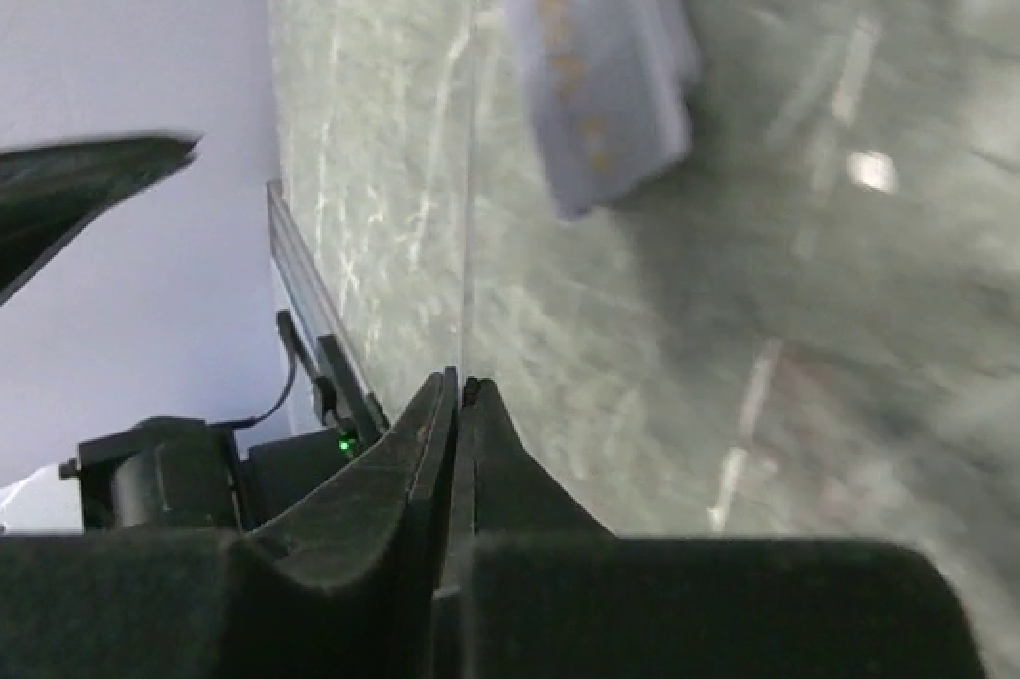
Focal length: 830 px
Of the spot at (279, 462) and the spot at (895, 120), the spot at (895, 120) is lower.
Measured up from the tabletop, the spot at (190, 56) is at 2 in.
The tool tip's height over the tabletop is 2 in.
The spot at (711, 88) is 0 in above the tabletop.
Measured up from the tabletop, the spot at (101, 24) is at 4 in.
